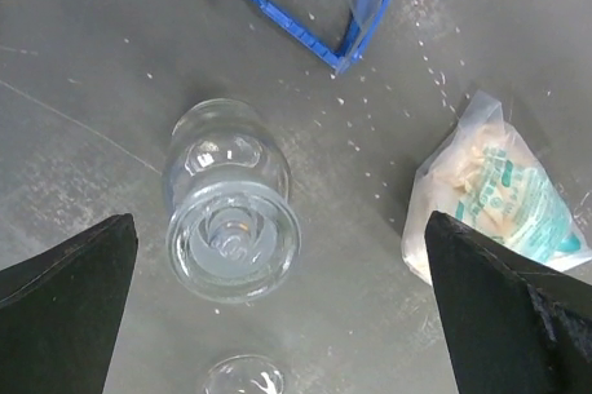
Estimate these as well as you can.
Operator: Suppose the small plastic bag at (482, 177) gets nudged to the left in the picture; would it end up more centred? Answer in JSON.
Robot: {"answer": "yes"}
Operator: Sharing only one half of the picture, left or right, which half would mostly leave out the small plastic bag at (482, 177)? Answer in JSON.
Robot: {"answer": "left"}
